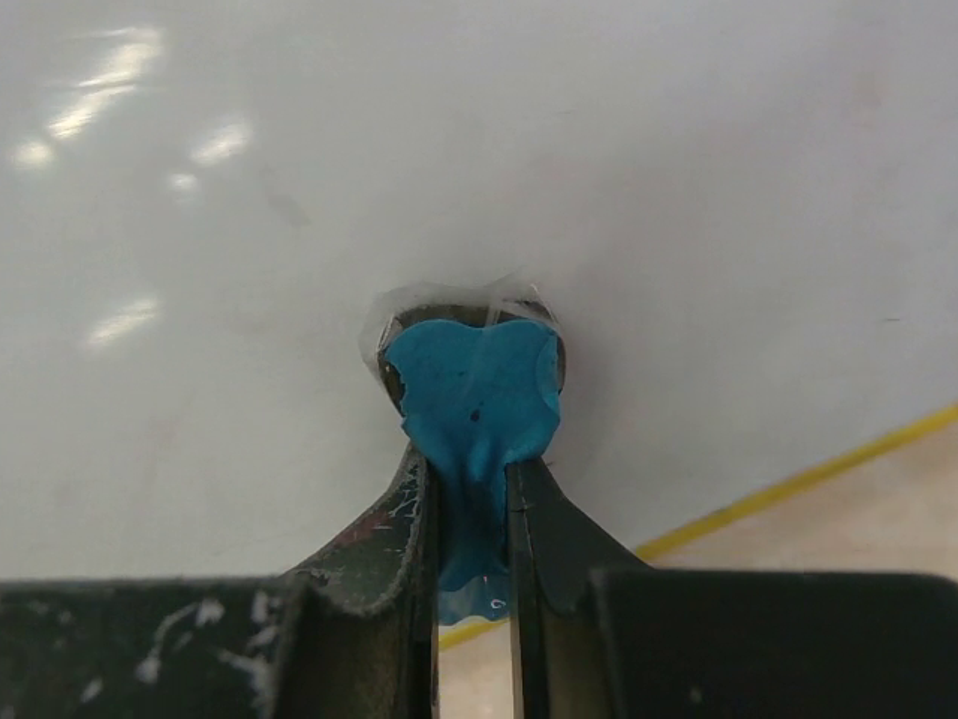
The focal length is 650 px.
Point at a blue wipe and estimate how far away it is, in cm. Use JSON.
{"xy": [479, 411], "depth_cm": 11.9}
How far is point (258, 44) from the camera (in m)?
0.136
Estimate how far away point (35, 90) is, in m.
0.137
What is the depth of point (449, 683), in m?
0.210
